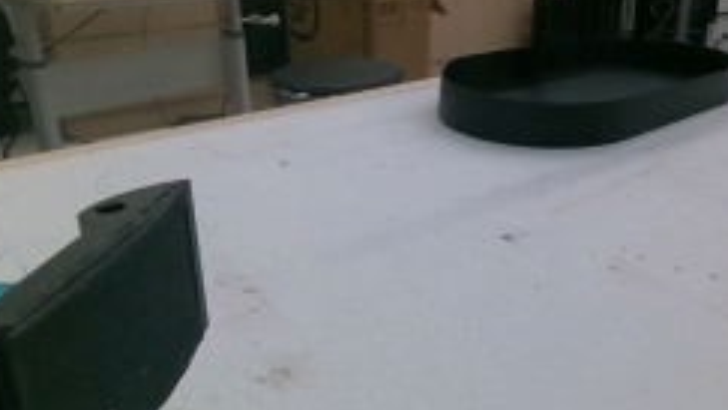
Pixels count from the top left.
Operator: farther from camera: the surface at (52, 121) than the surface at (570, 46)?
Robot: Yep
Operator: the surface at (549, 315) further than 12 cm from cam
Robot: Yep
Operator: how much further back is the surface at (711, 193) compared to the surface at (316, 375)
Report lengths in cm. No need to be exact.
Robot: 12
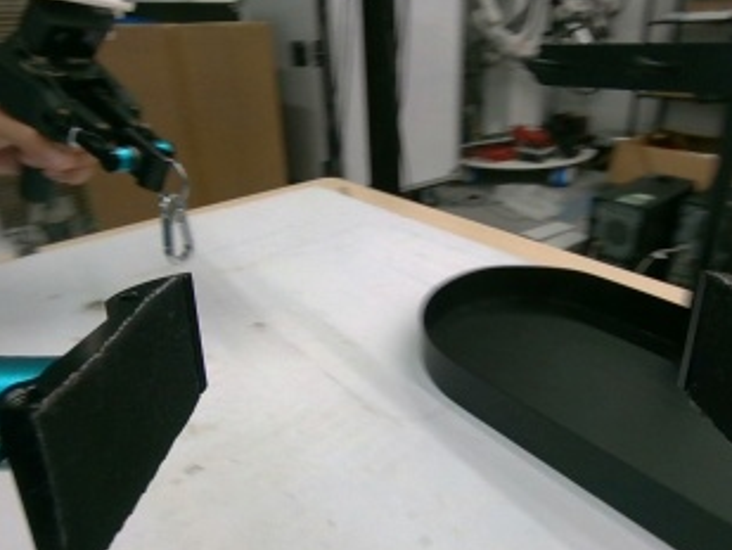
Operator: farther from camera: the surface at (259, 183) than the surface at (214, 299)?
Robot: Yep
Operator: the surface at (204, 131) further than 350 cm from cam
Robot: Nope
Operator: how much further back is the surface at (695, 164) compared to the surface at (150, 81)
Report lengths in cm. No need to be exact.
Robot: 47
